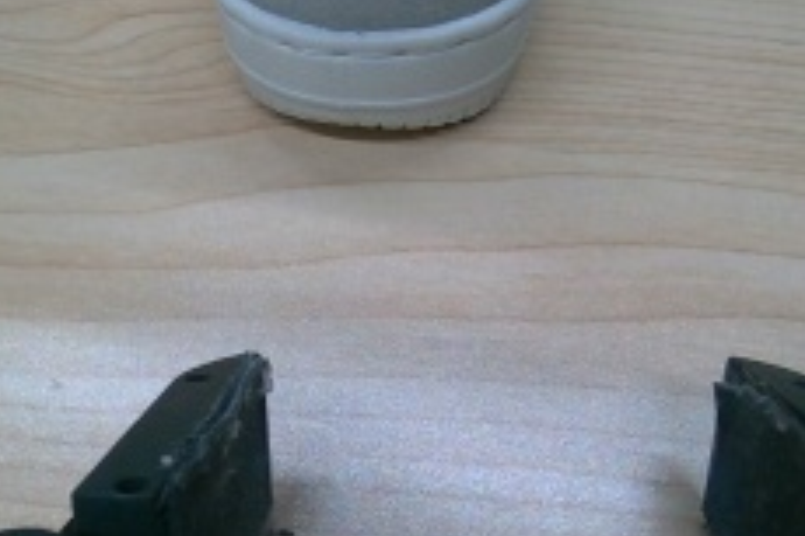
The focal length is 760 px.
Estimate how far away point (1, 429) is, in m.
0.113
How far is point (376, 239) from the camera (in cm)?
13.0
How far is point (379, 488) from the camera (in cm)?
10.9
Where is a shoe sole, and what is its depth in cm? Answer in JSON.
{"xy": [421, 78], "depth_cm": 12.7}
